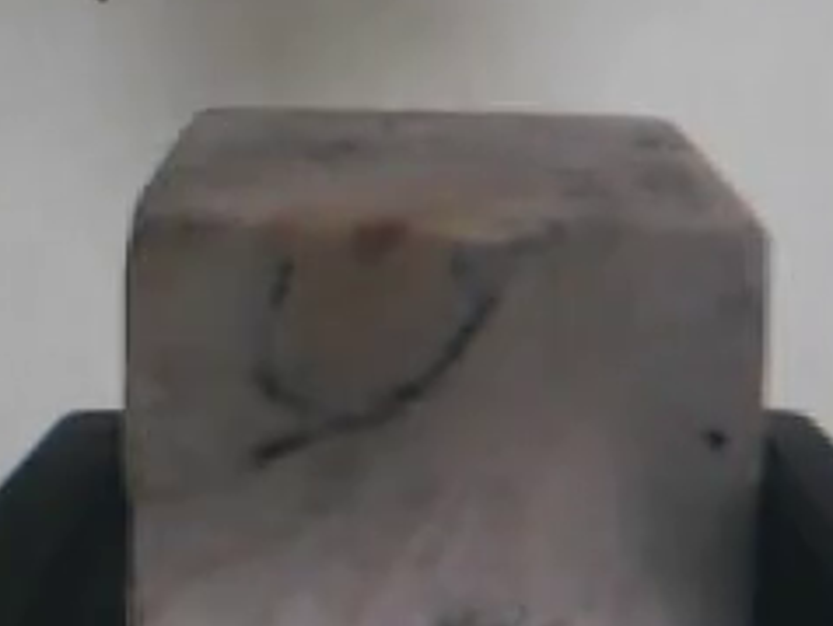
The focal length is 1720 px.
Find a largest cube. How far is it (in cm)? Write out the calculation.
Location: (449, 354)
Opposite edges: (128, 475), (754, 485)
Apparent span = √((754 - 128)² + (485 - 475)²) = 626 px
Physical span ≈ 3.6 cm
Distance from the camera = focal length · physical span / apparent span = 1720 · 3.6 / 626 = 9.9 cm
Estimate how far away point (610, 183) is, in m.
0.109
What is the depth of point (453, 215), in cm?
9.9
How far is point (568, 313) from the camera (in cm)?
9.8
